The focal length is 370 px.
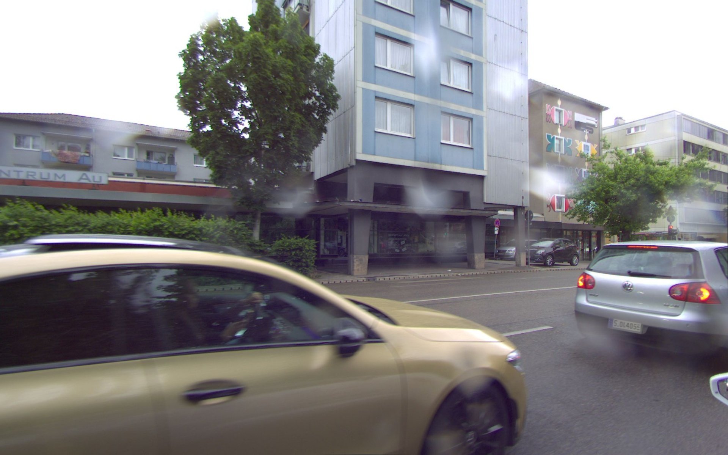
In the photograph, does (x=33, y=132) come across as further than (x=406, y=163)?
Yes

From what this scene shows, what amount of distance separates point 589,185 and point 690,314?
88.6 feet

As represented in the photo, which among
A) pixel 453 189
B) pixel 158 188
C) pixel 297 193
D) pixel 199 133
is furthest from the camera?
pixel 453 189

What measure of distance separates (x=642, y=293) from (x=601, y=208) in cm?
2776

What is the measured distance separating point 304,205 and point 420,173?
5.58m

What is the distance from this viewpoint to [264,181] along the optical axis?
44.8ft

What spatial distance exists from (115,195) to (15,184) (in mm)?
2630

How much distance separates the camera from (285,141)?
13.0m

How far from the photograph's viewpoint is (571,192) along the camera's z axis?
3056 centimetres

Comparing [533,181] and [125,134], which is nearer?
[533,181]

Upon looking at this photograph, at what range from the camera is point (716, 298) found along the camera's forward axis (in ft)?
13.6

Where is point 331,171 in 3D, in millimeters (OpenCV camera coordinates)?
(-1677, -2663, 17737)

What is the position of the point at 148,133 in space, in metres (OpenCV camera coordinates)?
(-23.75, -10.12, 40.59)

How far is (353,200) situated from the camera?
1516 centimetres

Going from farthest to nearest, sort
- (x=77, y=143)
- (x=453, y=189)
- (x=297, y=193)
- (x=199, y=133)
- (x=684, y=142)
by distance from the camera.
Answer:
1. (x=684, y=142)
2. (x=77, y=143)
3. (x=453, y=189)
4. (x=297, y=193)
5. (x=199, y=133)

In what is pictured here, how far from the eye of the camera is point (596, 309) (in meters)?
4.88

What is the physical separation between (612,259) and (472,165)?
14.7 m

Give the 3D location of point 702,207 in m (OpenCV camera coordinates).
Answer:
(49.77, -3.23, 55.31)

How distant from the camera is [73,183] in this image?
567 inches

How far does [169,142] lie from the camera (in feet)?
135

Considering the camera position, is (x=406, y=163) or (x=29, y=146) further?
(x=29, y=146)

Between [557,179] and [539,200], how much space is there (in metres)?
3.16

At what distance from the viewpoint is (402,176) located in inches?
668
